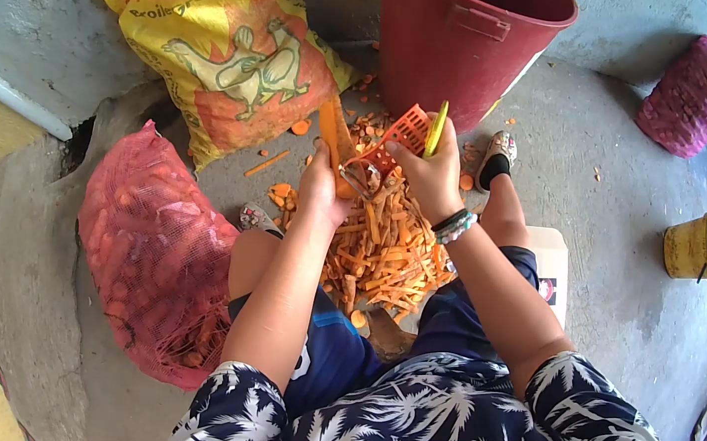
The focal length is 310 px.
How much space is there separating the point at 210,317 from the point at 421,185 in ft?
1.84

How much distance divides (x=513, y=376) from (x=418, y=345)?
200 mm

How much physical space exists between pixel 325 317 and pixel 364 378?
0.10m

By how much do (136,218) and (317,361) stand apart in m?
0.53

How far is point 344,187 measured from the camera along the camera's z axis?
0.36m

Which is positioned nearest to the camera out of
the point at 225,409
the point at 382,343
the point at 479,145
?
the point at 225,409

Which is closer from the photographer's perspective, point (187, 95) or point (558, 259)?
point (187, 95)

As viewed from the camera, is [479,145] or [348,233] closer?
[348,233]

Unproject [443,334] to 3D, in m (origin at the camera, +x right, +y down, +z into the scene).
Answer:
(0.142, 0.177, 0.441)

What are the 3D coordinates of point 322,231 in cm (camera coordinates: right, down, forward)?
(-3.5, 1.2, 34.9)

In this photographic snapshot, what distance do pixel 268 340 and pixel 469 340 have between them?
285 millimetres

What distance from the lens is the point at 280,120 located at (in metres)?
0.77

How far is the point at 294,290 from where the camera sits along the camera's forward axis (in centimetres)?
32.2

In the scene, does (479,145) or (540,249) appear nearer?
(540,249)

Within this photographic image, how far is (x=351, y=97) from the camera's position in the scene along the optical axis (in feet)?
3.00

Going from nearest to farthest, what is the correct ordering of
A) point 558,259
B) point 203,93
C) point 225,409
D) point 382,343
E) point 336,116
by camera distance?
point 225,409 → point 336,116 → point 382,343 → point 203,93 → point 558,259

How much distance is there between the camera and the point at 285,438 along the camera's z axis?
0.671ft

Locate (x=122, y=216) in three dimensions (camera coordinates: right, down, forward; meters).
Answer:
(-0.518, -0.021, 0.545)

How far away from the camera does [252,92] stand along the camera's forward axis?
2.157 ft

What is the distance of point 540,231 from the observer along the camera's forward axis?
0.76m

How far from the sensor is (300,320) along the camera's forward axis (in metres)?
0.33

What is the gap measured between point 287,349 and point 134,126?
111.9cm

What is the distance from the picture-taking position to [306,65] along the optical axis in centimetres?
71.1
